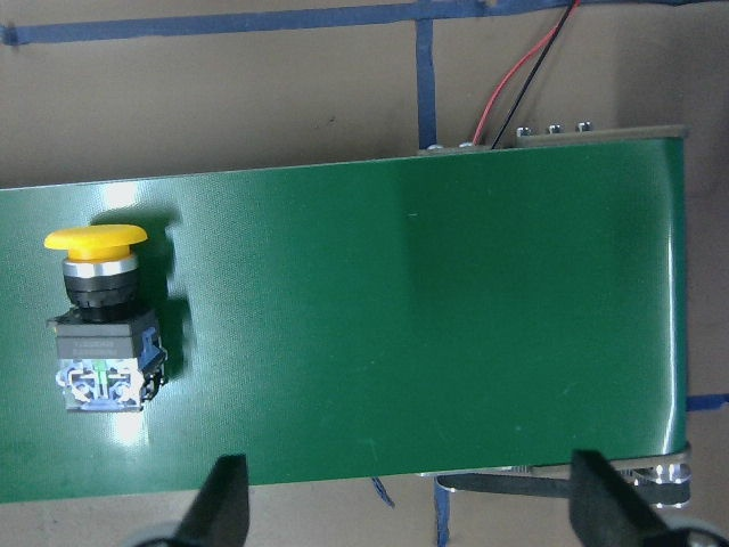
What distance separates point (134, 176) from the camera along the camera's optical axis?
309mm

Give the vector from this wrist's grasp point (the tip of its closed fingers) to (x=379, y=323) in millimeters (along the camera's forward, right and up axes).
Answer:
(89, -6, 34)

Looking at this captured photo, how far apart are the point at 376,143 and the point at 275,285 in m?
0.112

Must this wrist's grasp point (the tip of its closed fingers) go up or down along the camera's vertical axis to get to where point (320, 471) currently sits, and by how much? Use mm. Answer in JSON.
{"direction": "down", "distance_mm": 37}

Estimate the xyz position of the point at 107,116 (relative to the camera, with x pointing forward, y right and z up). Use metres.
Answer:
(0.306, -0.150, 0.091)

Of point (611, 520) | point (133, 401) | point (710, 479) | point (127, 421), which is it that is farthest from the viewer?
point (710, 479)

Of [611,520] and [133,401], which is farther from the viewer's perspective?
[133,401]

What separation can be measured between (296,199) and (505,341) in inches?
4.63

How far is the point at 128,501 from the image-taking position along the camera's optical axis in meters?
0.336

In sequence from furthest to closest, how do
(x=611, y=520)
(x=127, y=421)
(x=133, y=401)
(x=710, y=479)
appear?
(x=710, y=479) → (x=127, y=421) → (x=133, y=401) → (x=611, y=520)

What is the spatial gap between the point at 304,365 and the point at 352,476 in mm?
59

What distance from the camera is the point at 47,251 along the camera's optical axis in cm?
24.6

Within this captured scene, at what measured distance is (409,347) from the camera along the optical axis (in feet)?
0.822

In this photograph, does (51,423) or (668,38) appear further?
(668,38)

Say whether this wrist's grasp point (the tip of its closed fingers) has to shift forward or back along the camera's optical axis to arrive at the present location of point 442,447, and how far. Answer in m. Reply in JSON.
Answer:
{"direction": "forward", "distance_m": 0.094}

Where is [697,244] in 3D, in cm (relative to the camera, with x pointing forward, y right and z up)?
(31.7, 19.8, 1.7)

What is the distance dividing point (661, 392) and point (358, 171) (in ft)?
0.584

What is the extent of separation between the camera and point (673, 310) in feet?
0.821

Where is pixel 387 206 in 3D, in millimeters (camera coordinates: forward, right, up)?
(242, 10, 31)

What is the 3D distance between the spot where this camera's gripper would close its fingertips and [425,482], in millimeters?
190

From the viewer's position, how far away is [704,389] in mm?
327

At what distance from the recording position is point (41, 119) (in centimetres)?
30.6

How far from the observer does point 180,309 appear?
249 mm

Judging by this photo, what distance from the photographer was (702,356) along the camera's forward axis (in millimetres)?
324

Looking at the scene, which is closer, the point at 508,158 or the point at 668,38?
the point at 508,158

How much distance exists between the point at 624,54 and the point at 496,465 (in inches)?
9.42

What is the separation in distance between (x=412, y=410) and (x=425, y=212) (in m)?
0.094
